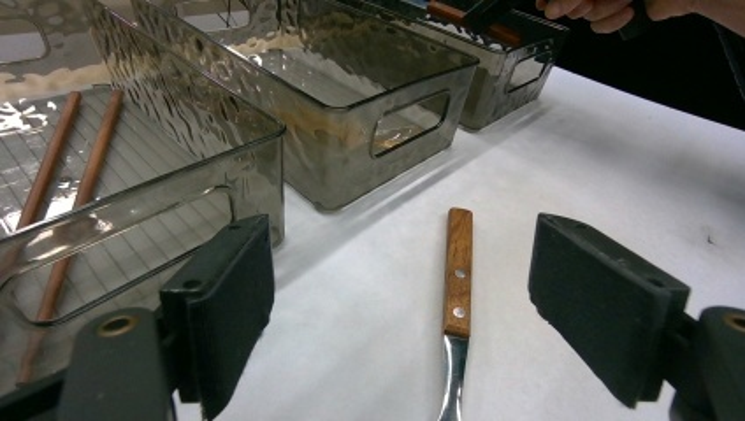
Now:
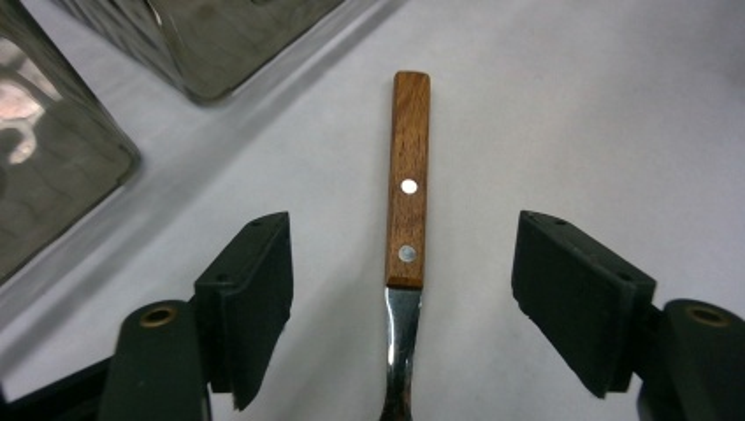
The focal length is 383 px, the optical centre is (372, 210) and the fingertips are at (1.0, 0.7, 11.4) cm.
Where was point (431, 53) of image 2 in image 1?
[472, 201]
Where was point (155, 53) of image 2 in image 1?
[306, 175]
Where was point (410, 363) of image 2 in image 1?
[461, 386]
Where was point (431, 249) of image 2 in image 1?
[474, 320]
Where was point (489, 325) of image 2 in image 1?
[517, 375]
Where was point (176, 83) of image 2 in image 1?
[311, 196]
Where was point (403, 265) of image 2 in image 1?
[456, 319]
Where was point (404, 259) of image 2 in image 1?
[457, 315]
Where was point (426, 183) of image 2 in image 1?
[471, 273]
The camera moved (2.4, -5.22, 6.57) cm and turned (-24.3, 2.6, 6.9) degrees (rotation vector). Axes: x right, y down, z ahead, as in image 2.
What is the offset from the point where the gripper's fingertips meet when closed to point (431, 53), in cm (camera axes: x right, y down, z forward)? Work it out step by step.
Match in image 1: (472, 201)
Lens distortion: small
Without the rotation = (472, 201) rotated by (24.3, -2.6, -6.9) degrees = (451, 15)
Shift in y = 15 - 53 = -38 px
Pixels from centre = 15 - 210 = -195 px
Depth = (focal length * move down - pixels from centre * move ahead) / shift = (383 * (-5.22) - (-195) * 6.57) / (-38) = (-1999.26 - (-1281.15)) / (-38) = -718.11 / (-38) = 18.9 cm
Right of the camera = (x - centre x) * depth / focal length = (431 - 372) * 18.9 / 383 = 2.9 cm
Down from the camera = (y - centre y) * depth / focal length = (53 - 210) * 18.9 / 383 = -7.7 cm
From the fingertips = (right, down, depth) - fingertips = (2.9, -7.7, 18.9) - (1.0, 0.7, 11.4) = (1.9, -8.4, 7.5) cm
Between the fingers? no
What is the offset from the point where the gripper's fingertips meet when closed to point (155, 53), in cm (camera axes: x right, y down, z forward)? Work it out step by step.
Match in image 1: (306, 175)
Lens distortion: small
Without the rotation = (306, 175) rotated by (24.3, -2.6, -6.9) degrees = (262, 4)
Shift in x = 262 - 155 = 107 px
Pixels from centre = 262 - 372 = -110 px
Depth = (focal length * move right - pixels from centre * move ahead) / shift = (383 * 2.4 - (-110) * 6.57) / 107 = (919.2 - (-722.7)) / 107 = 1641.9 / 107 = 15.3 cm
Right of the camera ≈ -8.8 cm
Down from the camera ≈ -6.4 cm
From the fingertips = (right, down, depth) - fingertips = (-8.8, -6.4, 15.3) - (1.0, 0.7, 11.4) = (-9.8, -7.1, 3.9) cm
Between the fingers? no
